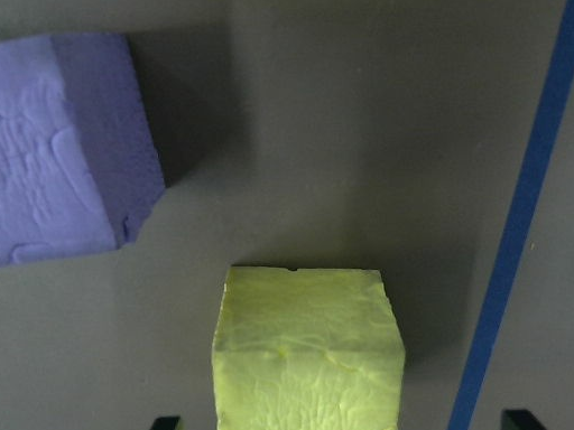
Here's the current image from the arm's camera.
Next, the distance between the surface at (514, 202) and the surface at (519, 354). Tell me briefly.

approx 0.072 m

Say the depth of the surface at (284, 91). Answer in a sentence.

The depth is 0.189 m.

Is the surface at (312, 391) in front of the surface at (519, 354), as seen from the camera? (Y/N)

Y.

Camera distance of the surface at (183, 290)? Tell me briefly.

About 0.217 m.

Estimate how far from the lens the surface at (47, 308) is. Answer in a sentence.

It's 0.221 m away.

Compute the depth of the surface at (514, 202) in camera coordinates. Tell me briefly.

Roughly 0.202 m.

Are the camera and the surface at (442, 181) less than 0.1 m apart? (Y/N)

N.

